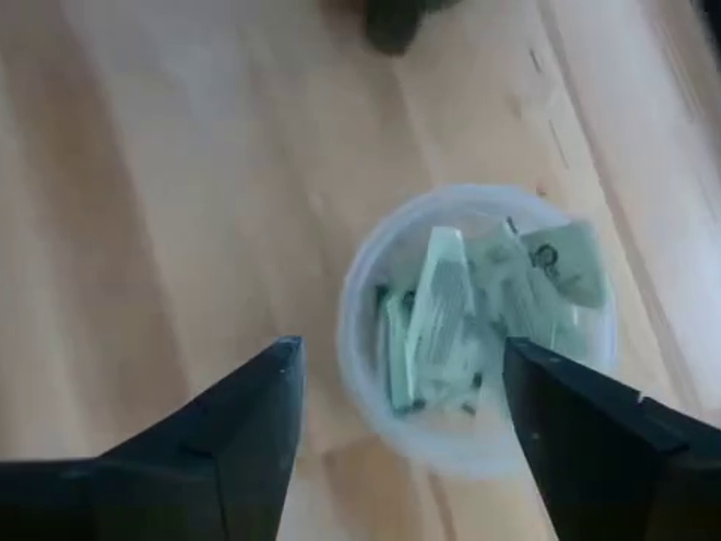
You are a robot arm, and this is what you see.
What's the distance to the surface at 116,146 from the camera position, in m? About 0.22 meters.
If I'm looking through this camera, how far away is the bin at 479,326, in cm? About 18 centimeters.
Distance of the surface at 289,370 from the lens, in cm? About 9 centimeters.
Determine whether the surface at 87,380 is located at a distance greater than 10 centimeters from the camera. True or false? True.
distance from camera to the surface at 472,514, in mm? About 217 millimeters.
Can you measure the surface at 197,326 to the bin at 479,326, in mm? About 119 millimeters.
